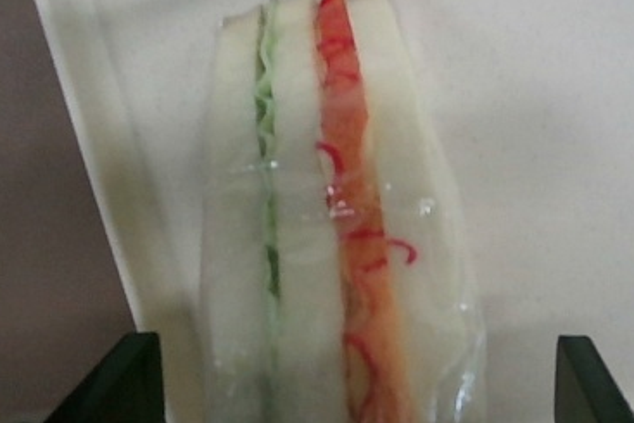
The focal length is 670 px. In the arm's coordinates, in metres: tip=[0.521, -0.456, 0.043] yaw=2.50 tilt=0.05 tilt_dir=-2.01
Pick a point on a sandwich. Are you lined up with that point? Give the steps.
Sandwich: pixel (339, 278)
Spot straight below the gripper: (364, 346)
Offset right in the image ≈ -0.004 m
Offset up in the image ≈ 0.025 m
Image right, in the arm's axes = (cos(yaw), sin(yaw)) = (cos(2.50), sin(2.50)) = (-0.801, 0.598)
Image up, in the arm's axes = (-sin(yaw), cos(yaw)) = (-0.598, -0.801)
Move = offset right × image right + offset up × image up = -0.004 × (-0.801, 0.598) + 0.025 × (-0.598, -0.801) = (-0.012, -0.022) m
Goal = tip + move = (0.521, -0.456) + (-0.012, -0.022) = (0.509, -0.478) m
Length of the move = √((-0.012)² + (-0.022)²) = 0.025 m
Lined up (within 0.02 m)? 0.025 ≥ 0.02, so no
